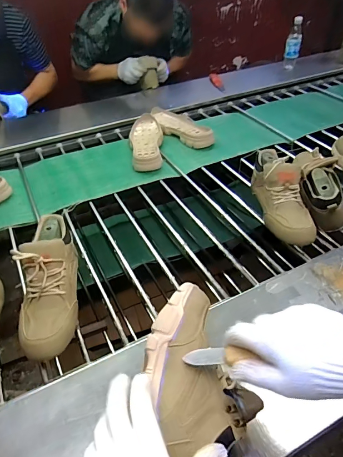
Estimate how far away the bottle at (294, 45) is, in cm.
150.2
